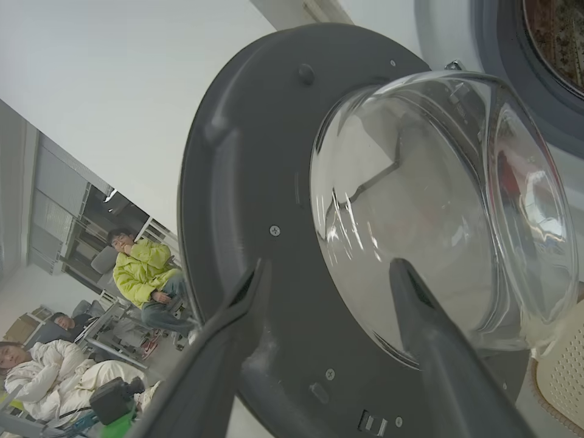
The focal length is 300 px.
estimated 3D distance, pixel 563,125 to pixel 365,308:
346 millimetres
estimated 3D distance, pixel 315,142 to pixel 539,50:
312 millimetres
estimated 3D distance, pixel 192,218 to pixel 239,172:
37 millimetres
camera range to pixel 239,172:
173 millimetres
